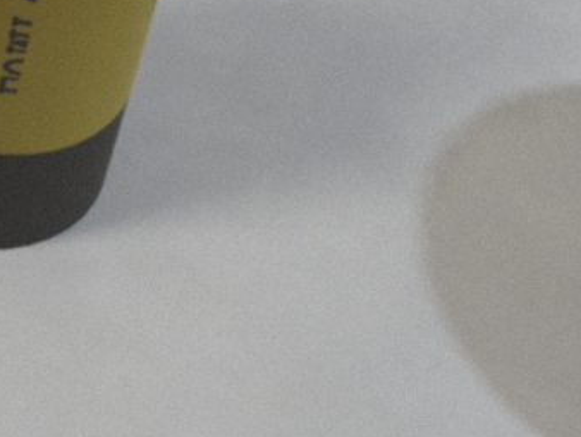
Input: The surface at column 174, row 0 to the surface at column 66, row 166, how far, in cm?
Output: 11.6 centimetres.
Input: Measured from the camera, is the surface at column 66, row 166 farther than the surface at column 552, row 202? Answer yes or no.
Output: No.
Input: How far is it from the surface at column 52, row 200 over to the surface at column 7, row 66, in cm?
Output: 5.7 centimetres.
Input: Guess how far the surface at column 52, row 200 is from the lens. (in cm)
Output: 45.0 centimetres.
